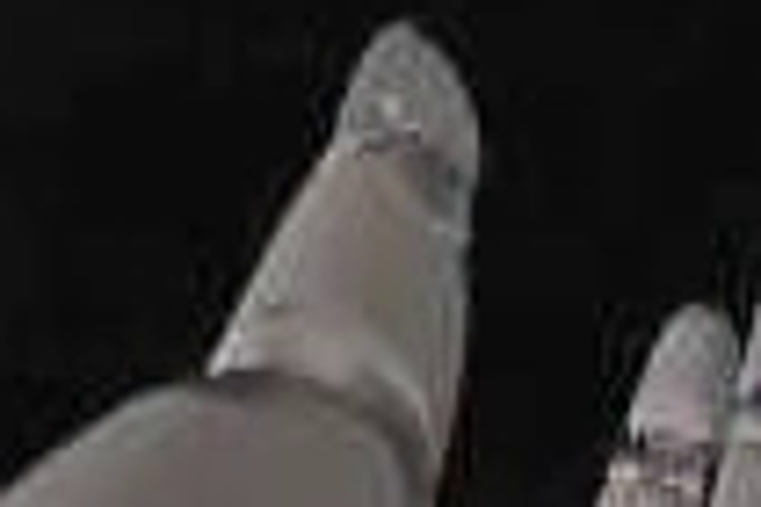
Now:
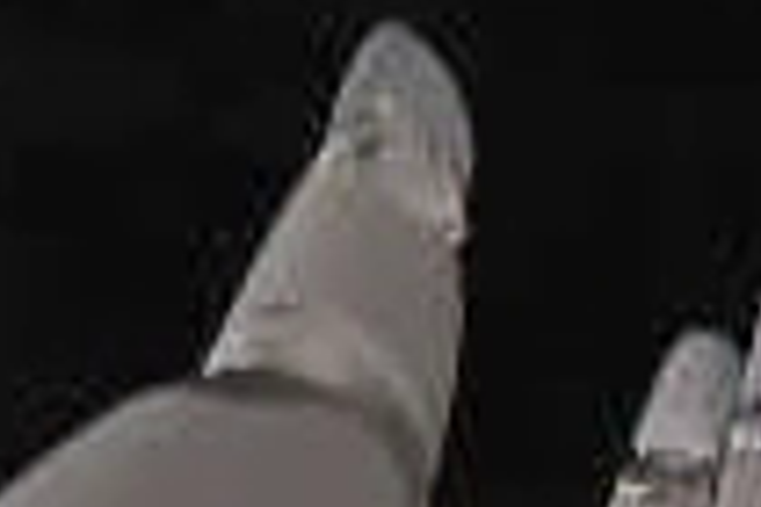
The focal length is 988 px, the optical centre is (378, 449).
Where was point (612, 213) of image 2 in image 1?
[630, 134]
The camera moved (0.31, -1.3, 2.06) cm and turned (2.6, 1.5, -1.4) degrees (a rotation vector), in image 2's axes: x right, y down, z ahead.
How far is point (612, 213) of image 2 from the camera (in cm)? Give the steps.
Match in image 1: (630, 134)
Lens distortion: too large to triangulate
Depth by eye ~ 65.2 cm
